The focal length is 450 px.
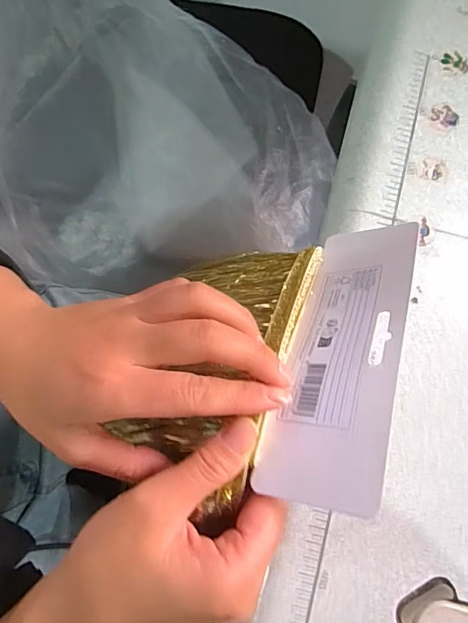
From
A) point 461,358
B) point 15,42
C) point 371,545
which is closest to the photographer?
point 371,545

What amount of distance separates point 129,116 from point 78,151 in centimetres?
8.5

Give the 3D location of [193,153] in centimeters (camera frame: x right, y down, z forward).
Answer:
(-5.6, -20.9, 61.0)

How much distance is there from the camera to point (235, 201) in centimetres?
60.0

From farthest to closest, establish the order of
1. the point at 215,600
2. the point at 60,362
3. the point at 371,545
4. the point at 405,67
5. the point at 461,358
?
the point at 405,67, the point at 461,358, the point at 371,545, the point at 60,362, the point at 215,600

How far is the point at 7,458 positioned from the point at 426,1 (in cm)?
52.1

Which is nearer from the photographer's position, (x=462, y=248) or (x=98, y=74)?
(x=462, y=248)

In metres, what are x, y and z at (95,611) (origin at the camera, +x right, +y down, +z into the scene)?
(-0.056, 0.121, 0.174)

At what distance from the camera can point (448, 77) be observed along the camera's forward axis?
379 mm

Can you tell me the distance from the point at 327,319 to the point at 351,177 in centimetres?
17.0

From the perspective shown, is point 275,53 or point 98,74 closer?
point 98,74

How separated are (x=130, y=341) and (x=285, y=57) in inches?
26.01

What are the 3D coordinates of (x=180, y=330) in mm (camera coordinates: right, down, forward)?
(-23, 9, 192)

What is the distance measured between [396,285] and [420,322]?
114 millimetres

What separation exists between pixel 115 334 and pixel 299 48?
665 millimetres

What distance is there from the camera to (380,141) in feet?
1.194

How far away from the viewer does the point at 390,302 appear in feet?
0.744

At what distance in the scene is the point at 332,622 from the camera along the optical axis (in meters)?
0.286

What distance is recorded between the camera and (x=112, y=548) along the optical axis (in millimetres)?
172

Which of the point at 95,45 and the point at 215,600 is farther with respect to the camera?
the point at 95,45

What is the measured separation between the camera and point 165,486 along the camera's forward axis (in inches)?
7.08

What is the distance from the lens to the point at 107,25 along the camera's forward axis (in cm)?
65.2

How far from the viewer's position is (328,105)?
0.936 metres
